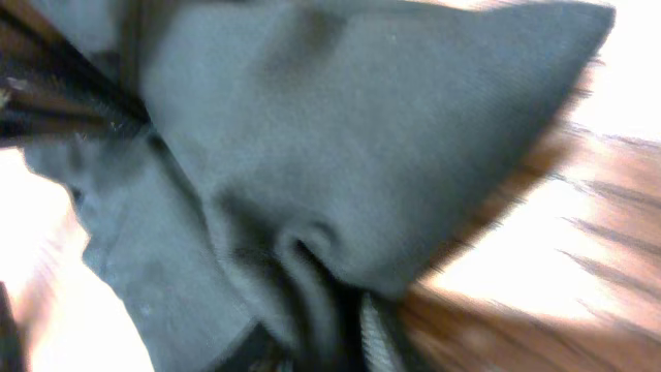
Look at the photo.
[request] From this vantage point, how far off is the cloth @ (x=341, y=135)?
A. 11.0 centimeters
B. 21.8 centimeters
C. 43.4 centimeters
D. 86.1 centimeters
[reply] A.
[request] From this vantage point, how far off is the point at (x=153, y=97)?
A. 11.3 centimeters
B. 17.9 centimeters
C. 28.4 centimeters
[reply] B.
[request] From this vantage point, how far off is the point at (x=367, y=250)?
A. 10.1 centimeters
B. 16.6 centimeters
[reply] A.
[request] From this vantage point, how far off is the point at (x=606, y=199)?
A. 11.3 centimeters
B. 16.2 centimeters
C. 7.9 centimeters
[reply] C.
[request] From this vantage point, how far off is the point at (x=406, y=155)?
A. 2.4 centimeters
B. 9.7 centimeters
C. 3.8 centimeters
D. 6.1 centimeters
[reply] B.
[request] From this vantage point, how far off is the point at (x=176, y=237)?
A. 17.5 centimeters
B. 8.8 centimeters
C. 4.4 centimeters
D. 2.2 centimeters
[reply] A.
